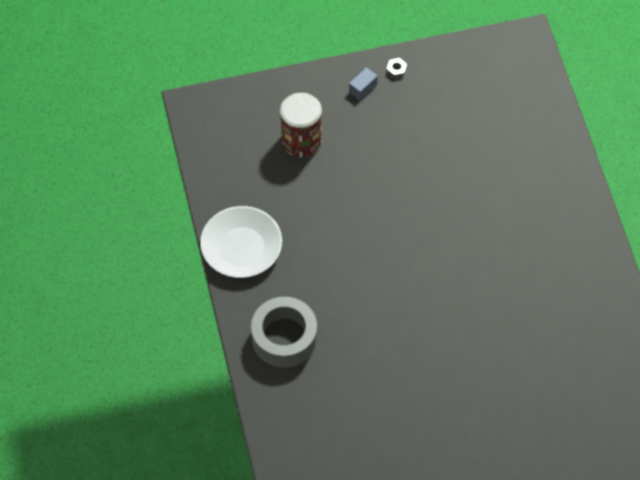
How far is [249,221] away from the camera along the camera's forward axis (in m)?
3.499

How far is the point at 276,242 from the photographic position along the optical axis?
346.7 centimetres

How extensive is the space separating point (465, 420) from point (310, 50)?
1563 mm

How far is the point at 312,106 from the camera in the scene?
350.0 cm

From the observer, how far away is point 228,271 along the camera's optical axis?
343.9 cm

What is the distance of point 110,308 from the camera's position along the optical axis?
169.91 inches

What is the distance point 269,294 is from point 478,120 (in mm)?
530

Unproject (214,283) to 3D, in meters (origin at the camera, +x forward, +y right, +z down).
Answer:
(3.449, -0.187, 0.077)

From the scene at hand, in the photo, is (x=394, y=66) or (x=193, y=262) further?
(x=193, y=262)

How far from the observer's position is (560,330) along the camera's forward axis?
3400mm

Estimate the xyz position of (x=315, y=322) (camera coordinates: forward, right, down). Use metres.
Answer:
(3.356, -0.008, 0.143)

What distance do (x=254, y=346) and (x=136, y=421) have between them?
2.889 ft

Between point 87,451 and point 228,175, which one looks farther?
point 87,451

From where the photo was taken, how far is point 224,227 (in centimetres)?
349.5

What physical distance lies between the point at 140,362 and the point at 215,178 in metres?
0.818

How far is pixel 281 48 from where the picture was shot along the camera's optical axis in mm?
4657

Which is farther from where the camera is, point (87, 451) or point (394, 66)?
point (87, 451)

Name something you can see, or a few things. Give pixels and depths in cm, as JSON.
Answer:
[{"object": "nut", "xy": [396, 64], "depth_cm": 366.7}, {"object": "plate", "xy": [241, 241], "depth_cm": 348.6}]
